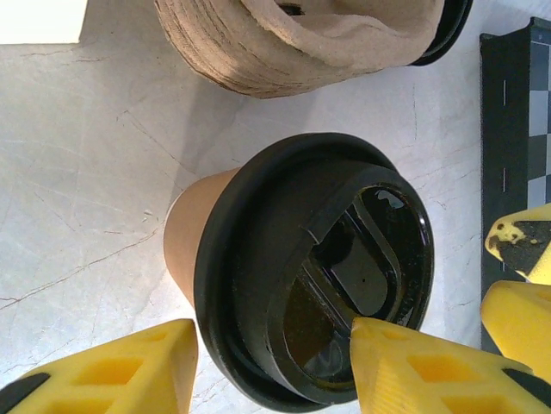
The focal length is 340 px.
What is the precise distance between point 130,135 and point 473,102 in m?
0.314

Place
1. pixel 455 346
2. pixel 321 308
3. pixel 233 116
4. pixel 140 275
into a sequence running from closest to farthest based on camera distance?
pixel 455 346
pixel 321 308
pixel 140 275
pixel 233 116

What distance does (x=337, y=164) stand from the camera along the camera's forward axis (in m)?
0.101

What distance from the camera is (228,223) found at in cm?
9.5

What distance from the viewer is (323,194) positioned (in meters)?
0.089

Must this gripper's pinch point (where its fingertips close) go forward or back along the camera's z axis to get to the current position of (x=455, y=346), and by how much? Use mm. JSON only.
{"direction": "back", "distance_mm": 21}

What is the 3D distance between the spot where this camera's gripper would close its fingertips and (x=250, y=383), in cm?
1.7

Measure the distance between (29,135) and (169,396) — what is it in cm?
12.2

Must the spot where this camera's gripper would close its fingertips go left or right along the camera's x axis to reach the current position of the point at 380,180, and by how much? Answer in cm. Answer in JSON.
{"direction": "right", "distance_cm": 3.1}

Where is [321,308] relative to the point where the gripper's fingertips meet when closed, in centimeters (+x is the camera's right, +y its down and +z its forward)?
(1.4, -0.7, 0.3)

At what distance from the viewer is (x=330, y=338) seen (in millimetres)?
99

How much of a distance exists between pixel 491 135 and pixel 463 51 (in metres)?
0.084

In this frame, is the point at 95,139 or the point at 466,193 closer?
the point at 95,139

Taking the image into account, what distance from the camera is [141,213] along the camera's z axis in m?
0.163

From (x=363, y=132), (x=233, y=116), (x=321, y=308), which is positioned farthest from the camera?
(x=363, y=132)

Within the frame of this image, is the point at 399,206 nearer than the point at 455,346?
No

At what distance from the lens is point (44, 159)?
140mm

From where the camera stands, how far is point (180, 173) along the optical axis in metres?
0.171

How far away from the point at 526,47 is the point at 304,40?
300mm

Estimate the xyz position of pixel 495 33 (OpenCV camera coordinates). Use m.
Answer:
(0.223, -0.173, 0.332)

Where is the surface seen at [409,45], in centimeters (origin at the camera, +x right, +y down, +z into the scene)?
(5.1, -6.0, 12.4)

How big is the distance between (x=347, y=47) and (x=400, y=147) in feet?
0.587

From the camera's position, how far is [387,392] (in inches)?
2.62

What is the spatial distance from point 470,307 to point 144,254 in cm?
33.6

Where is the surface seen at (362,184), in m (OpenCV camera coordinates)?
(0.026, -0.007, 0.094)

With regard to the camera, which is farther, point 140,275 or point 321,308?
point 140,275

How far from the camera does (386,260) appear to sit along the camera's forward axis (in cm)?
10.7
